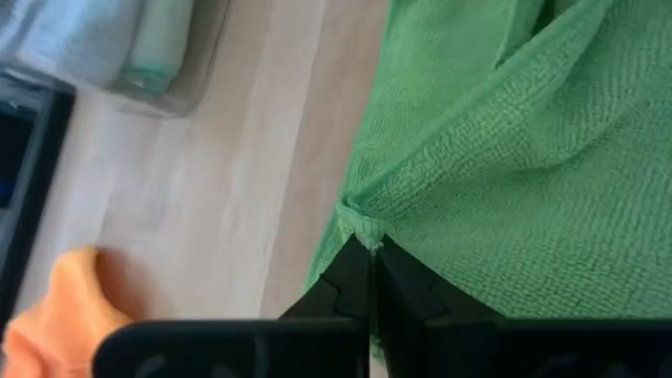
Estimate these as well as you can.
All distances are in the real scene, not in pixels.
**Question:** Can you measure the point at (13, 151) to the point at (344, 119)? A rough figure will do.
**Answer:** The distance is about 37 cm.

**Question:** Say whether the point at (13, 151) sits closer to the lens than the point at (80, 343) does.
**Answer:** No

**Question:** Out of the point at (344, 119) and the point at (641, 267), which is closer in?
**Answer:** Going with the point at (641, 267).

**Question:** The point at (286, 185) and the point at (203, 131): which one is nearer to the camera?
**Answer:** The point at (286, 185), it seems.

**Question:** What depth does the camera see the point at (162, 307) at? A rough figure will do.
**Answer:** 23 cm, roughly.

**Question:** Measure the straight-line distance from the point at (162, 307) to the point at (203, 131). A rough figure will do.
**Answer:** That's roughly 13 cm.

